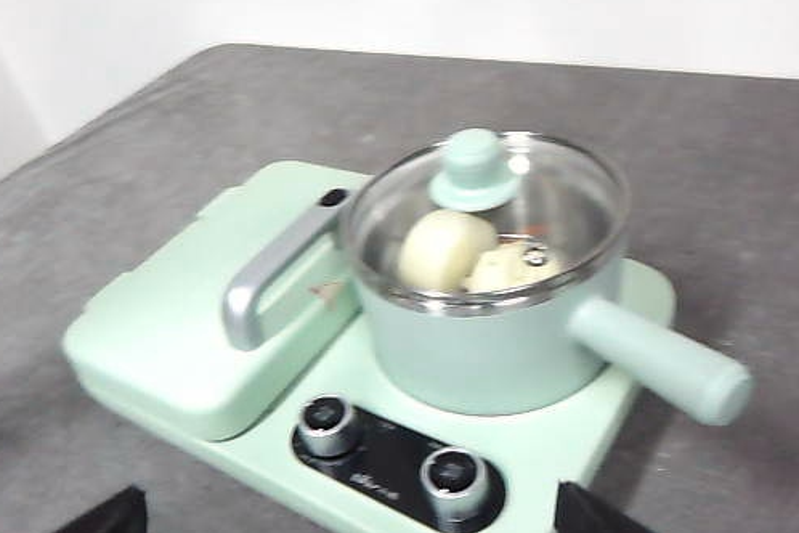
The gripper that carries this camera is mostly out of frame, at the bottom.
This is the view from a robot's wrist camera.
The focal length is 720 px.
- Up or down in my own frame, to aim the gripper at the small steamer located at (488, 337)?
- down
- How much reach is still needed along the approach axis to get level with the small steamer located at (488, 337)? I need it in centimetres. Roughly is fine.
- about 24cm
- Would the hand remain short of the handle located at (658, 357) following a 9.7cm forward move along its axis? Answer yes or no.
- yes
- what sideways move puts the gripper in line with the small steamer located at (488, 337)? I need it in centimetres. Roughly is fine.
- right by 7cm
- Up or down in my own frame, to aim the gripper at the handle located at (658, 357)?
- down
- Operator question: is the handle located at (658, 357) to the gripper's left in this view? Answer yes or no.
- no
